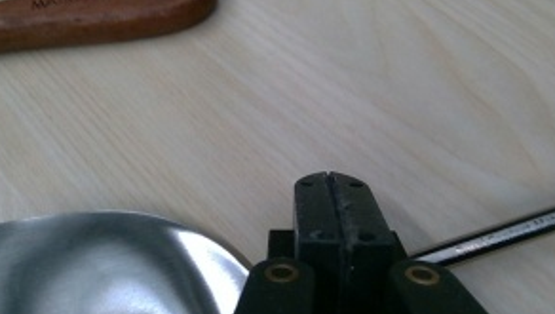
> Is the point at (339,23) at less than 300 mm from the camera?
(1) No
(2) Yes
(2)
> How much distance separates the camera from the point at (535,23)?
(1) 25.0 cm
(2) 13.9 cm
(2)
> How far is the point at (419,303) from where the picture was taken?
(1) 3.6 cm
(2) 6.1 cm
(2)
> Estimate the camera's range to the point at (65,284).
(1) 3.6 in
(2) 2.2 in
(1)
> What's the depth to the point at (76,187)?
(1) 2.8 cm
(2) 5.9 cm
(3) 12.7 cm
(3)
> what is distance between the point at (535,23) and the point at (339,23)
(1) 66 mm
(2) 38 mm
(1)
